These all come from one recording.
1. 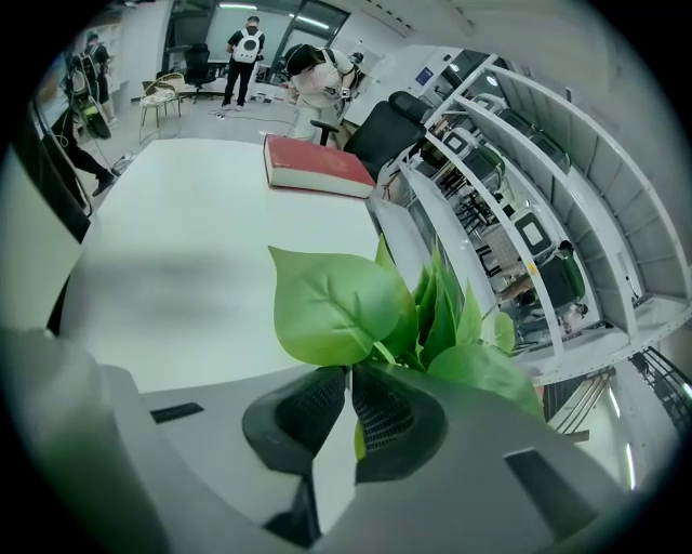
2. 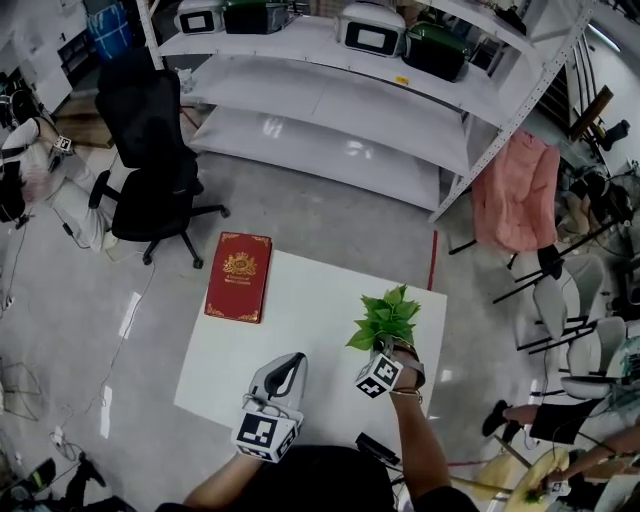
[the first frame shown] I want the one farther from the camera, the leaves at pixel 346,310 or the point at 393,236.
the point at 393,236
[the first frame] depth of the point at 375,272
9.7 cm
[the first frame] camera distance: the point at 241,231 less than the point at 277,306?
no
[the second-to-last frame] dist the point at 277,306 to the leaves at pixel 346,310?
4.1 cm
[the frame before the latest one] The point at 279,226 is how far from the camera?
27.2 cm
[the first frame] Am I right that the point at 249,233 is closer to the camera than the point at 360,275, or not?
no
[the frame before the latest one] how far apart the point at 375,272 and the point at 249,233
24.1 cm
